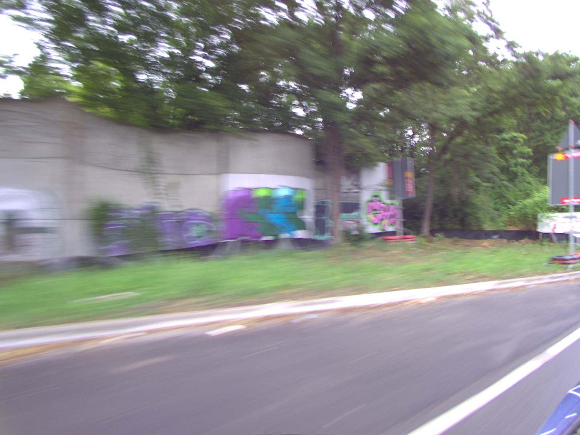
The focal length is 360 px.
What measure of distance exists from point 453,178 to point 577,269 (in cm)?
1088

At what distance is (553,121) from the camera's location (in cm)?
2994

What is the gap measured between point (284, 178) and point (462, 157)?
11.3m

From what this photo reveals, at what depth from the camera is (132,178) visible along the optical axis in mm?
11689

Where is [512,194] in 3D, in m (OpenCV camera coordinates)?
(15.06, -1.51, 24.36)

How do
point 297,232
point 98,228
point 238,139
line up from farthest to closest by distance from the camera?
point 297,232, point 238,139, point 98,228

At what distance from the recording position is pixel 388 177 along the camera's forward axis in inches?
606

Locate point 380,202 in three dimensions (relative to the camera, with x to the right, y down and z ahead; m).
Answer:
(4.96, -0.81, 19.82)

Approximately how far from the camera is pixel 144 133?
472 inches

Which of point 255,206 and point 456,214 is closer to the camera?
point 255,206

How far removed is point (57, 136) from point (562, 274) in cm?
1310

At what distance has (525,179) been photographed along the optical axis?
26.1 metres

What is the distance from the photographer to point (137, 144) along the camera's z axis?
11.8 meters

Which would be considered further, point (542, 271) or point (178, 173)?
point (178, 173)

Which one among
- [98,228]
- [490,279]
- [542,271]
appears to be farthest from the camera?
[98,228]

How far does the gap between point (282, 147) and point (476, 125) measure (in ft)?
32.8

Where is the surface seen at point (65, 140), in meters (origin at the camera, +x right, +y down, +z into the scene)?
(-5.66, -1.88, 9.05)

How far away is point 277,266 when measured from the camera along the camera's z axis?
24.0 ft

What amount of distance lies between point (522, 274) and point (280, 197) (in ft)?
24.6

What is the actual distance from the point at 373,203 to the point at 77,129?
14485 mm

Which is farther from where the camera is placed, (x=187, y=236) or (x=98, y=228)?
(x=187, y=236)

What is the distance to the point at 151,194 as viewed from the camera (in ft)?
39.7

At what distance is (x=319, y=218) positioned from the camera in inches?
761
